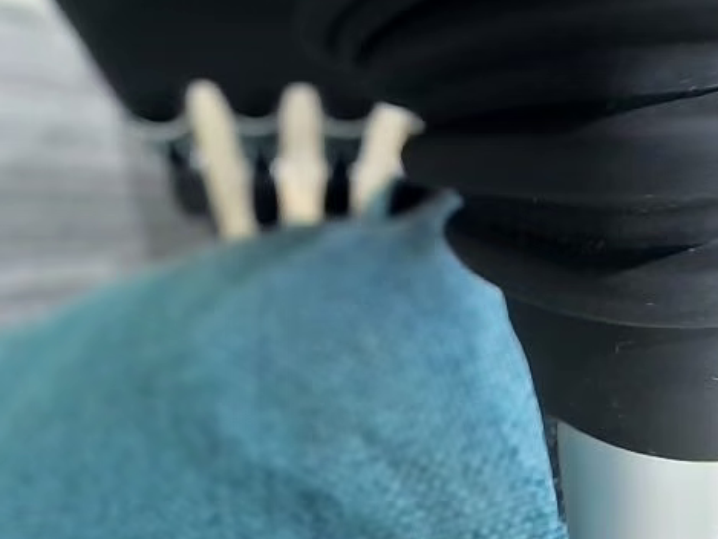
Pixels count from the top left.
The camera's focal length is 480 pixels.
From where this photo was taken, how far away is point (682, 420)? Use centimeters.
6.3 centimeters

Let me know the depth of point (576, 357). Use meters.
0.069 meters

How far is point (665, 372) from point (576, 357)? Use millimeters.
10 millimeters

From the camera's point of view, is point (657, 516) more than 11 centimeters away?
no

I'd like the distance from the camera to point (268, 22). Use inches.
3.3 inches

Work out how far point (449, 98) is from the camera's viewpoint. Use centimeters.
6.3 centimeters

